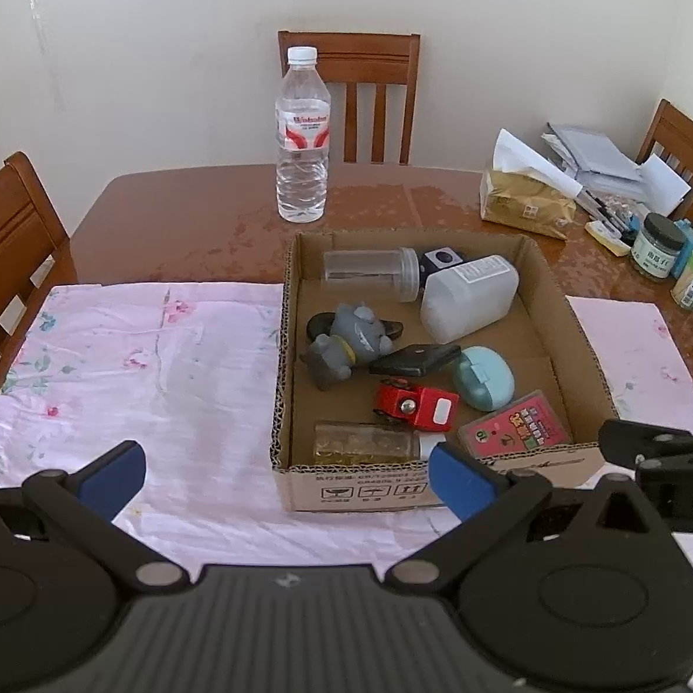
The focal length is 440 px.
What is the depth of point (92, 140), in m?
1.214
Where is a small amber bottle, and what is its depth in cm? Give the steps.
Position in the image: (365, 444)
Edges: (313, 443), (419, 443)
Size in the image = 419 − 313 = 106 px
True size ≈ 7.1 cm
Distance = focal length × true size ÷ size in the image = 440 × 7.1 ÷ 106 = 29.5 cm
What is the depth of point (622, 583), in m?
0.045
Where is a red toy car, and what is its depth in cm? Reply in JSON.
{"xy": [415, 406], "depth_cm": 29.0}
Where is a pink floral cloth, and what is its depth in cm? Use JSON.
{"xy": [150, 370], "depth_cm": 39.1}
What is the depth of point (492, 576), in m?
0.055
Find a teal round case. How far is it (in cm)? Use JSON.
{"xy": [483, 378], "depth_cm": 32.3}
